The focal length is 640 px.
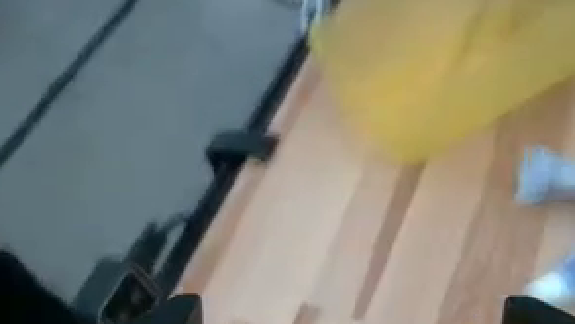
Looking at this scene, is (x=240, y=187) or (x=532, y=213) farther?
(x=240, y=187)

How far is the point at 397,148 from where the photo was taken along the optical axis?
1.509 feet

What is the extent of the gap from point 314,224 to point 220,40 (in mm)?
1877

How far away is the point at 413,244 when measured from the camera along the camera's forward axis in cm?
42.4

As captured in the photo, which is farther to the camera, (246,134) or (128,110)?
(128,110)

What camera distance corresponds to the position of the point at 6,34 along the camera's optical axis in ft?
8.919

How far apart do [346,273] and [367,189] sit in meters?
0.072

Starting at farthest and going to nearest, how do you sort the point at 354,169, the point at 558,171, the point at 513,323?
the point at 354,169 → the point at 558,171 → the point at 513,323

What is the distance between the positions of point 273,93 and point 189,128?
1448 mm

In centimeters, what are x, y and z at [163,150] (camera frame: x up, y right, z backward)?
(3.3, -37.4, -194.9)

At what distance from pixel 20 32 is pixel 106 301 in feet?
8.468

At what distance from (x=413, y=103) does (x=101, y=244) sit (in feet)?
4.863

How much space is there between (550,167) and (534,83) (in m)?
0.090

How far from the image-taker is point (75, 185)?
1.957 meters

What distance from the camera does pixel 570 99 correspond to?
46.9 cm

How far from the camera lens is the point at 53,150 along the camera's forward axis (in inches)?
82.81

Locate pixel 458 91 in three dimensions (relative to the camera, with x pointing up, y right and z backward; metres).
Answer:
(0.047, 0.116, -0.436)

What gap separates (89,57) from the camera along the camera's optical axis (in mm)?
2422

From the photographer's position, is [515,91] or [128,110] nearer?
[515,91]

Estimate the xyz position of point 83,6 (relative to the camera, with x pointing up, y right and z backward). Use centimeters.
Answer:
(63.7, -84.5, -270.2)

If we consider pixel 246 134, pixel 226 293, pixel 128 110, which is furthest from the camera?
pixel 128 110

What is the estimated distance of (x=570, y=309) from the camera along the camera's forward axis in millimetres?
362

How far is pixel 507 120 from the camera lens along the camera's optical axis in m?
0.472
